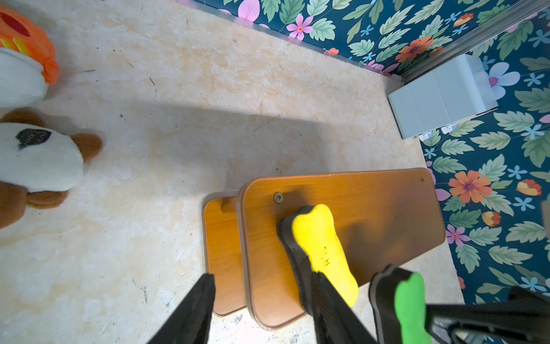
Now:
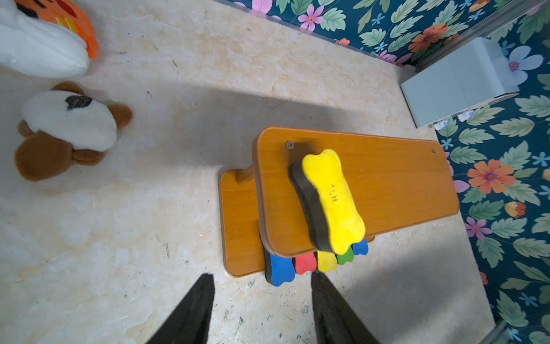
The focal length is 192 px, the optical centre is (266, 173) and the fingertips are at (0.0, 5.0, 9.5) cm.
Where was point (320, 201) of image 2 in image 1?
[311, 269]
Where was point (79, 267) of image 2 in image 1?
[39, 327]
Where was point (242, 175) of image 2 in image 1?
[228, 204]
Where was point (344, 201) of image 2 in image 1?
[337, 263]
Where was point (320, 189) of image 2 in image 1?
[312, 255]
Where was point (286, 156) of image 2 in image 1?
[274, 210]
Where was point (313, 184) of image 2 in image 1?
[304, 250]
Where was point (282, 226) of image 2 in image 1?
[270, 294]
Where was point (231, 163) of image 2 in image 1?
[216, 190]
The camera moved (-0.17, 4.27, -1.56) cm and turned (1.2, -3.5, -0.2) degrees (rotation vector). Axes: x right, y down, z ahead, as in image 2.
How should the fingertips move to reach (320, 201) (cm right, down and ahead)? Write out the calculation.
Match in image 1: (311, 269)
Lens distortion: small
With the camera's turn undone = (311, 269) rotated by (-1.2, 3.5, 0.2) degrees = (324, 276)
Shift in y = 276 − 201 = 75 px
Pixels from centre = 276 − 173 = 103 px
Depth = (focal length × move down − pixels from centre × move ahead) / shift = (192 × 4.27 − 103 × (-1.56)) / 75 = (819.84 − (-160.68)) / 75 = 980.52 / 75 = 13.1 cm
Right of the camera = (x − centre x) × depth / focal length = (320 − 266) × 13.1 / 192 = 3.7 cm
Down from the camera = (y − centre y) × depth / focal length = (201 − 173) × 13.1 / 192 = 1.9 cm
From the fingertips = (right, down, depth) − fingertips = (3.7, 1.9, 13.1) − (0.0, 5.0, 9.5) = (3.7, -3.1, 3.6) cm
Between the fingers? no
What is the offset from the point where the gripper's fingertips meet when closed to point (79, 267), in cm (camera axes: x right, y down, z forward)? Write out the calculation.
Match in image 1: (39, 327)
Lens distortion: small
With the camera's turn undone = (39, 327) rotated by (-1.2, 3.5, 0.2) degrees = (61, 322)
Shift in y = 322 − 267 = 55 px
Pixels from centre = 322 − 173 = 149 px
Depth = (focal length × move down − pixels from centre × move ahead) / shift = (192 × 4.27 − 149 × (-1.56)) / 55 = (819.84 − (-232.44)) / 55 = 1052.28 / 55 = 19.1 cm
Right of the camera ≈ -18.7 cm
Down from the camera ≈ 8.9 cm
From the fingertips = (right, down, depth) − fingertips = (-18.7, 8.9, 19.1) − (0.0, 5.0, 9.5) = (-18.7, 3.9, 9.6) cm
Between the fingers? no
